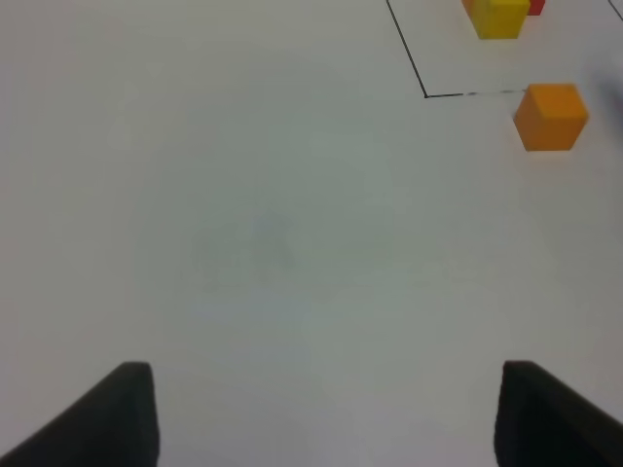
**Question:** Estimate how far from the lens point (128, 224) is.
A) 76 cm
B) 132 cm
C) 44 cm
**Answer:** C)

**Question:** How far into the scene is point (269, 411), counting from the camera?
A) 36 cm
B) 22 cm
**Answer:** A)

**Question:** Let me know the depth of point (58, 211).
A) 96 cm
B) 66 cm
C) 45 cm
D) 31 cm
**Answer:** C)

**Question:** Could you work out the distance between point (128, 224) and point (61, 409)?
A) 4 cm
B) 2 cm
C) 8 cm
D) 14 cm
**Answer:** D)

